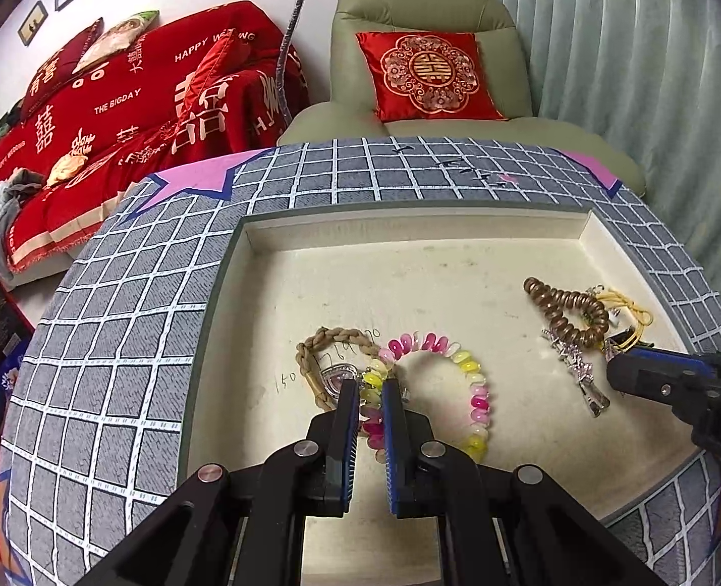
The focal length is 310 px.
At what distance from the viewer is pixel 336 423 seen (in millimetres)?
91

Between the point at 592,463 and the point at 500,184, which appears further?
the point at 500,184

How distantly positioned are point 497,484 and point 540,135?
994 millimetres

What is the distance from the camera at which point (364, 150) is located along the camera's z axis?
362mm

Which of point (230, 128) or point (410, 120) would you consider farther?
point (410, 120)

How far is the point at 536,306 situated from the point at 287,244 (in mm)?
177

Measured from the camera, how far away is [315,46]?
3.670 feet

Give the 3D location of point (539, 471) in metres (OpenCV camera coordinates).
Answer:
(0.046, 0.045, 0.061)

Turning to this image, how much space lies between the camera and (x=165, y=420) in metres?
0.139

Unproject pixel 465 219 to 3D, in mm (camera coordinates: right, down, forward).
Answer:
(78, -55, 218)

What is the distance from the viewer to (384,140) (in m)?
0.386

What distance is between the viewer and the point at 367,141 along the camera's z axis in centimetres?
38.5

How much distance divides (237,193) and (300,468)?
0.982 feet

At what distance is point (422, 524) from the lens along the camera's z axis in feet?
0.339

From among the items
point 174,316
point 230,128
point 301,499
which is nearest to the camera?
point 301,499

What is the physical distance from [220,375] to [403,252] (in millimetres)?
145

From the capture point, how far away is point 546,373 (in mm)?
148
